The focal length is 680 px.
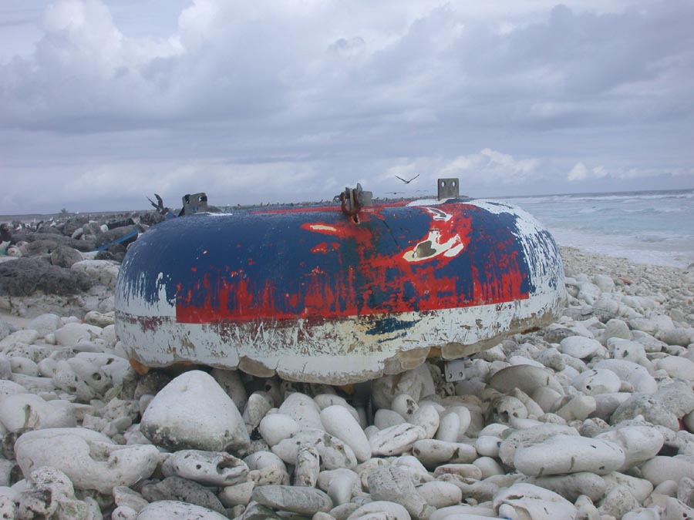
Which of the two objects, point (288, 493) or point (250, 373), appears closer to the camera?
point (288, 493)

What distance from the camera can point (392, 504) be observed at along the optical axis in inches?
119

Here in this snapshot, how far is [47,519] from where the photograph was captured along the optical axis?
115 inches

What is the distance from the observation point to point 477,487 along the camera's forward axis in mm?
3402

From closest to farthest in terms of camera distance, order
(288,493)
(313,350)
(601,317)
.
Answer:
(288,493), (313,350), (601,317)

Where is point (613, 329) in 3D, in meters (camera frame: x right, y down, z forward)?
(2.80, 0.73, 7.16)

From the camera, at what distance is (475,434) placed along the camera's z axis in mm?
4375

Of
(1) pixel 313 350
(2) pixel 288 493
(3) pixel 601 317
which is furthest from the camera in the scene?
(3) pixel 601 317

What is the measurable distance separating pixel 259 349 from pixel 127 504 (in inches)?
47.4

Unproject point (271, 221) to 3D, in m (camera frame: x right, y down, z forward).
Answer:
(-0.49, -0.25, 4.42)

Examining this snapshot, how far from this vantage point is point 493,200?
515 cm

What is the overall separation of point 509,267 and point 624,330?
342 centimetres

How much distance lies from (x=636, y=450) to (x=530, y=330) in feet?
3.87

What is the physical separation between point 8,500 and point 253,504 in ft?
3.43

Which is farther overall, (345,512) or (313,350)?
(313,350)

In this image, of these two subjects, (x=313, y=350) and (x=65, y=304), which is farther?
(x=65, y=304)

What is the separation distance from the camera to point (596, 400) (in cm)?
470

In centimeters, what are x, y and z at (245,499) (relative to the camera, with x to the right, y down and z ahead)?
(-49, 116, 330)

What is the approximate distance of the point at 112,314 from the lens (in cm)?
842

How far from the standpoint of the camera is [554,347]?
6.53 m

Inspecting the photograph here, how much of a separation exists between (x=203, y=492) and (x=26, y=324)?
6.16 meters

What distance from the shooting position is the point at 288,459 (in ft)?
12.1

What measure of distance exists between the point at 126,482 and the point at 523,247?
278cm
